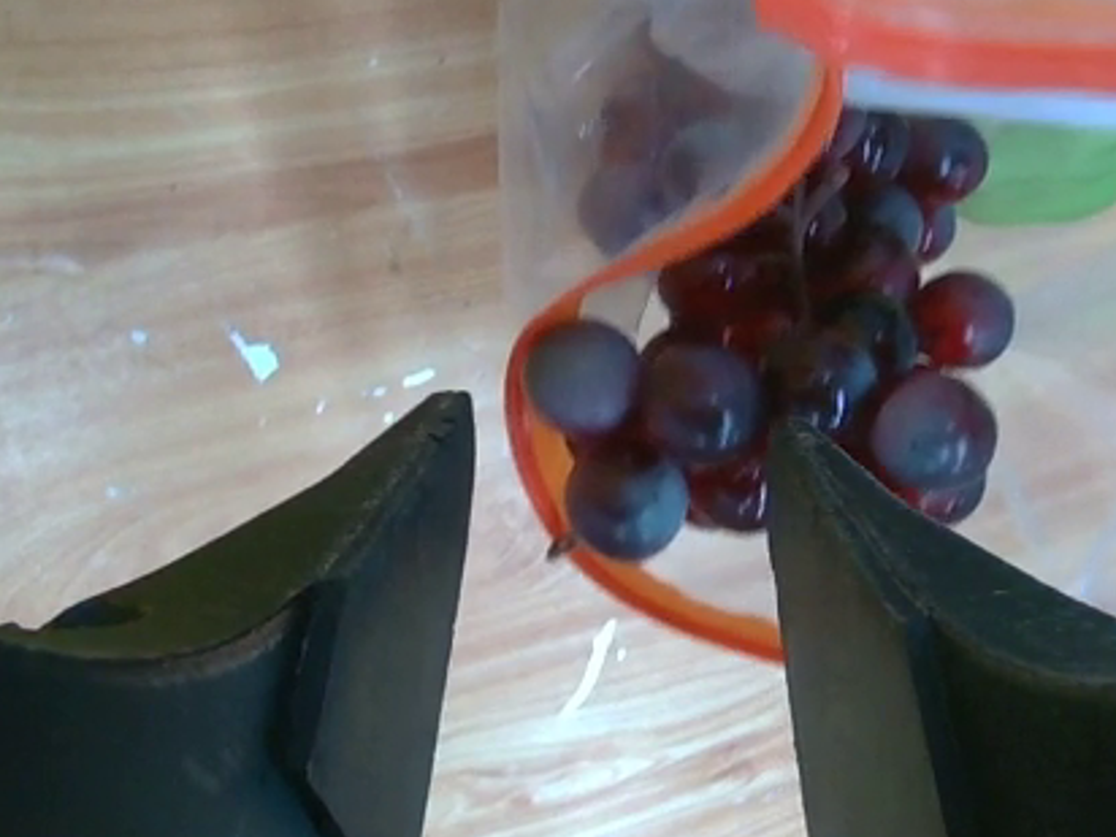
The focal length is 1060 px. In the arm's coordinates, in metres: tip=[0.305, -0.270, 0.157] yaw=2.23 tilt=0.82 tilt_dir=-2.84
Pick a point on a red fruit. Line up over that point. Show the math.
Red fruit: at (962, 312)
Spot straight below the gripper: (557, 394)
Offset right in the picture ≈ 0.075 m
Offset up in the picture ≈ 0.012 m
Picture right, in the arm's axes = (cos(yaw), sin(yaw)) = (cos(2.23), sin(2.23)) = (-0.612, 0.790)
Picture up, in the arm's axes = (-sin(yaw), cos(yaw)) = (-0.790, -0.612)
Move = offset right × picture right + offset up × picture up = 0.075 × (-0.612, 0.790) + 0.012 × (-0.790, -0.612) = (-0.055, 0.052) m
New position = tip + move = (0.305, -0.270) + (-0.055, 0.052) = (0.250, -0.218) m
Distance to move = √((-0.055)² + 0.052²) = 0.076 m
Lined up before the move (within 0.02 m)? 0.076 ≥ 0.02, so no
